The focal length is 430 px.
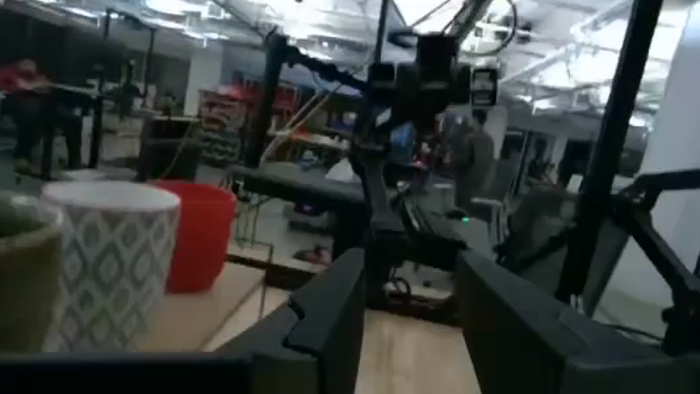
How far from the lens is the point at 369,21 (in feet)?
12.664

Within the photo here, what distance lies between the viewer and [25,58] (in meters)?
2.737

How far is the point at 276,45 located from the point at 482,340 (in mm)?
1080

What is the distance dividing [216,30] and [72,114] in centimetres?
154.0

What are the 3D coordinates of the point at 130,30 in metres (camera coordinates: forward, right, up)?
(3.619, -1.826, 1.387)

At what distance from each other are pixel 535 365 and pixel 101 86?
330.8 centimetres

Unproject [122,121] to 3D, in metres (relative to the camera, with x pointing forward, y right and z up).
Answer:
(3.059, -1.591, 0.531)

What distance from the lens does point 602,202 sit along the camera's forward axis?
735 mm

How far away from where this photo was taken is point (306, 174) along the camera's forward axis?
1249 millimetres

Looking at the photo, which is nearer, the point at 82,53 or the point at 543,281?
the point at 543,281

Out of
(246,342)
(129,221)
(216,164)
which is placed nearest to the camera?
(246,342)

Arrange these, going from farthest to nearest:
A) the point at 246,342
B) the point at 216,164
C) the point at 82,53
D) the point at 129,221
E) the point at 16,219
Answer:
the point at 216,164 → the point at 82,53 → the point at 129,221 → the point at 16,219 → the point at 246,342

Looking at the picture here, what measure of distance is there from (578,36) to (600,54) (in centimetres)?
28.1

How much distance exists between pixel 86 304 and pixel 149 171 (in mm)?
2912

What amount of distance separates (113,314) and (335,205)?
799mm

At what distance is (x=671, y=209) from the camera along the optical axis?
2.881m

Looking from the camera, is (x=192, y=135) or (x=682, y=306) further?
(x=192, y=135)

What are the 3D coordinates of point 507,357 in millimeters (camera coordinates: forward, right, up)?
(74, 28, -29)

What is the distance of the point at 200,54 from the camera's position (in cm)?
387.7

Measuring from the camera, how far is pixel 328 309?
0.072m

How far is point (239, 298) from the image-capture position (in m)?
0.424

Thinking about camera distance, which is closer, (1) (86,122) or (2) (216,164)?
(1) (86,122)

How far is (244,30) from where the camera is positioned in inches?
153.92
